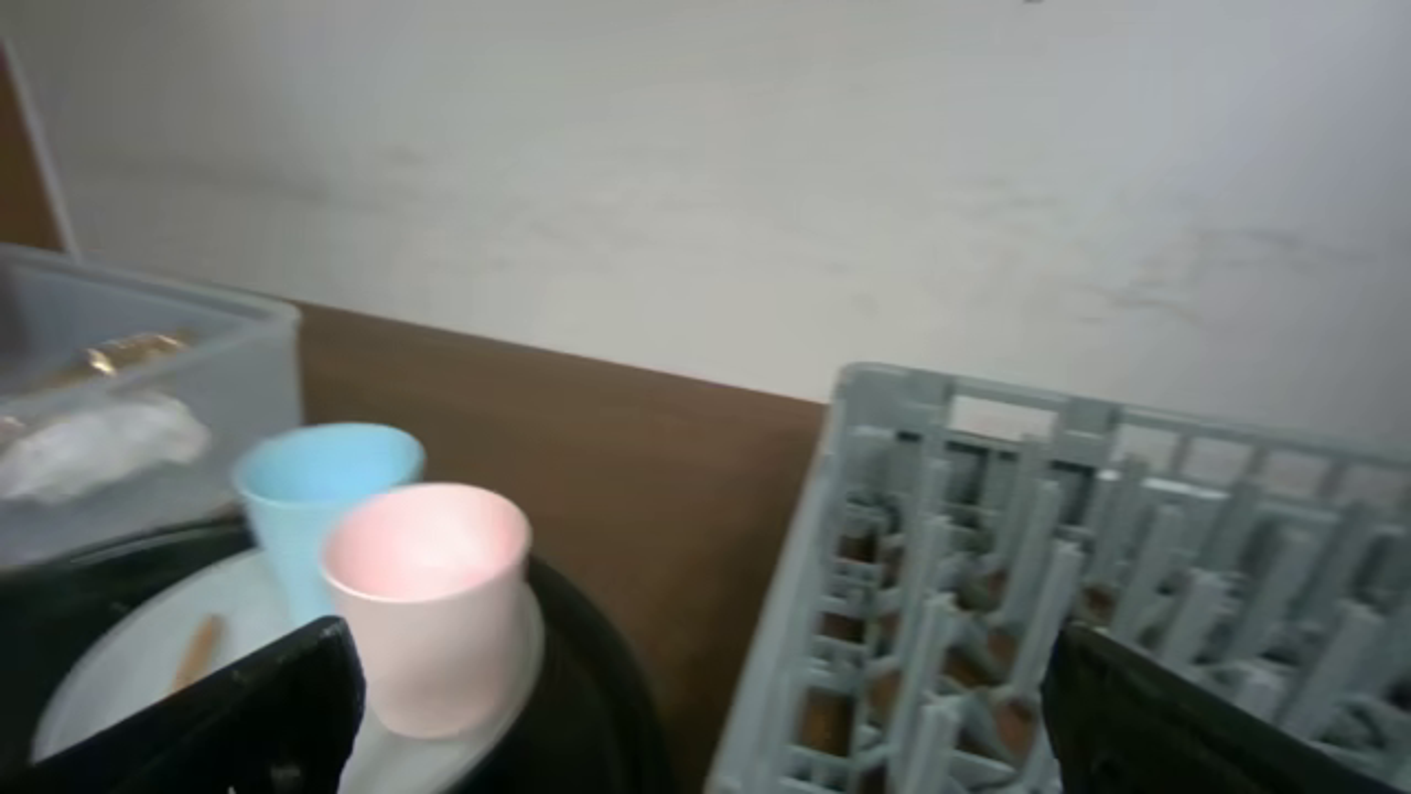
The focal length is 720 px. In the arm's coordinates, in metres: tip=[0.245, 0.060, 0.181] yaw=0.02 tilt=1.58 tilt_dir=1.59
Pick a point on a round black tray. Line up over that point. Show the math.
Round black tray: pixel (580, 746)
Going straight down, the gripper lands: below the image
Error right in the image ≈ -0.037 m
Error up in the image ≈ 0.143 m
Image right, in the arm's axes = (cos(yaw), sin(yaw)) = (cos(0.02), sin(0.02)) = (1.000, 0.020)
Image up, in the arm's axes = (-sin(yaw), cos(yaw)) = (-0.020, 1.000)
Move = error right × image right + error up × image up = -0.037 × (1.000, 0.020) + 0.143 × (-0.020, 1.000) = (-0.040, 0.142) m
Goal = tip + move = (0.245, 0.060) + (-0.040, 0.142) = (0.205, 0.202) m
Length of the move = √((-0.040)² + 0.142²) = 0.148 m
Lined up before the move (within 0.02 m)? 0.148 ≥ 0.02, so no
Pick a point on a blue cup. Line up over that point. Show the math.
Blue cup: pixel (320, 466)
Going straight down, the gripper lands: below the image
Error right in the image ≈ -0.181 m
Error up in the image ≈ 0.235 m
Image right, in the arm's axes = (cos(yaw), sin(yaw)) = (cos(0.02), sin(0.02)) = (1.000, 0.020)
Image up, in the arm's axes = (-sin(yaw), cos(yaw)) = (-0.020, 1.000)
Move = error right × image right + error up × image up = -0.181 × (1.000, 0.020) + 0.235 × (-0.020, 1.000) = (-0.186, 0.231) m
Goal = tip + move = (0.245, 0.060) + (-0.186, 0.231) = (0.059, 0.291) m
Length of the move = √((-0.186)² + 0.231²) = 0.297 m
Lined up before the move (within 0.02 m)? 0.297 ≥ 0.02, so no
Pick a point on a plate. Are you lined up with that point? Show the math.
Plate: pixel (115, 684)
Going straight down, the gripper lands: below the image
Error right in the image ≈ -0.237 m
Error up in the image ≈ 0.153 m
Image right, in the arm's axes = (cos(yaw), sin(yaw)) = (cos(0.02), sin(0.02)) = (1.000, 0.020)
Image up, in the arm's axes = (-sin(yaw), cos(yaw)) = (-0.020, 1.000)
Move = error right × image right + error up × image up = -0.237 × (1.000, 0.020) + 0.153 × (-0.020, 1.000) = (-0.240, 0.148) m
Goal = tip + move = (0.245, 0.060) + (-0.240, 0.148) = (0.005, 0.208) m
Length of the move = √((-0.240)² + 0.148²) = 0.282 m
Lined up (within 0.02 m)? 0.282 ≥ 0.02, so no
